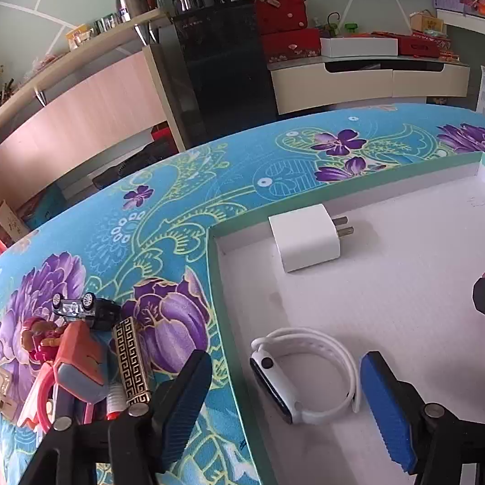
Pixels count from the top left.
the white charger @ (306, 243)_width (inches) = 1.7
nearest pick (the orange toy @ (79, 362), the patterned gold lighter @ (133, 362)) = orange toy
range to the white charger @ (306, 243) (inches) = 7.2
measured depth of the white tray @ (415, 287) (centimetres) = 17.5
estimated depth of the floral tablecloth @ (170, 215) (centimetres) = 26.1
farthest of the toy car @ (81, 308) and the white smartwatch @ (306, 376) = toy car
